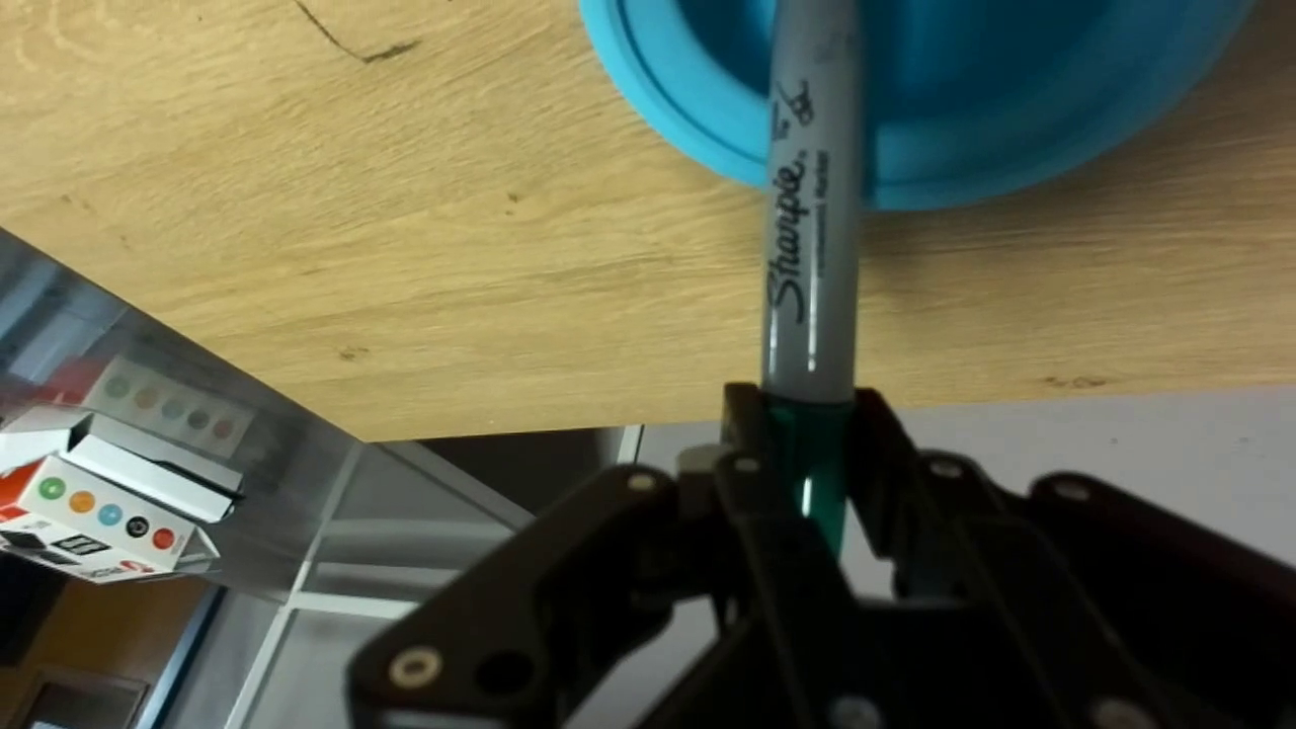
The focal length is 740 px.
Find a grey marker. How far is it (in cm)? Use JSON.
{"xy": [816, 79], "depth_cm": 15.0}
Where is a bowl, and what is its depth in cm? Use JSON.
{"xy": [1015, 82], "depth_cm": 16.8}
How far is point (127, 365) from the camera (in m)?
0.740
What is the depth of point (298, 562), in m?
1.092
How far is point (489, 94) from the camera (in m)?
0.255
